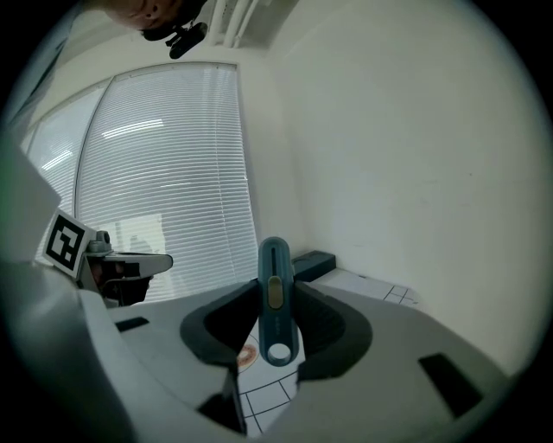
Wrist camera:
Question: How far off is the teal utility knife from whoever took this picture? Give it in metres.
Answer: 0.092 m

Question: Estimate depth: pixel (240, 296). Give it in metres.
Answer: 0.081 m

